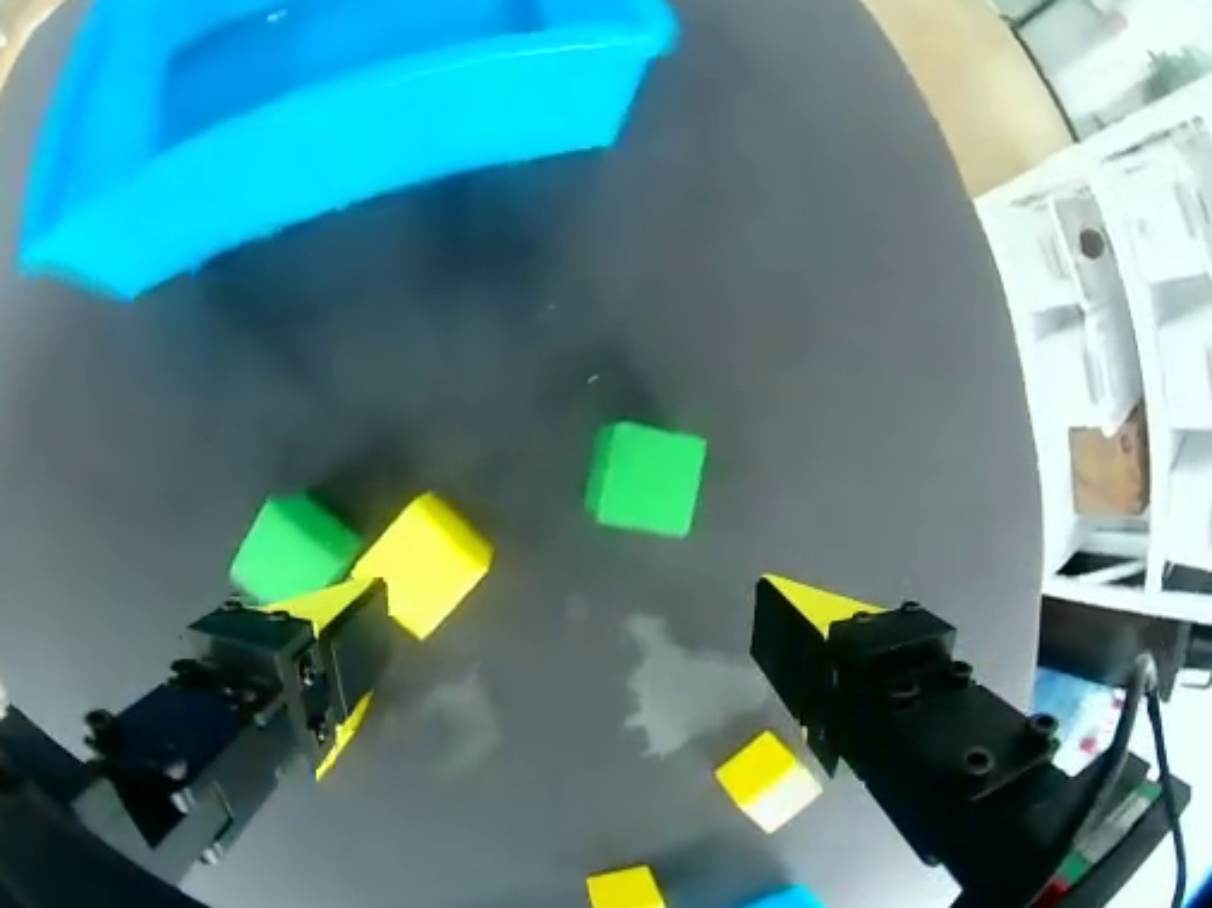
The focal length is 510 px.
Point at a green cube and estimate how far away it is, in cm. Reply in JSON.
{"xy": [647, 477], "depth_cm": 14.6}
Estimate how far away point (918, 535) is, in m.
0.187
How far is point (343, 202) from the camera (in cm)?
16.1
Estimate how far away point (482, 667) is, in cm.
15.9
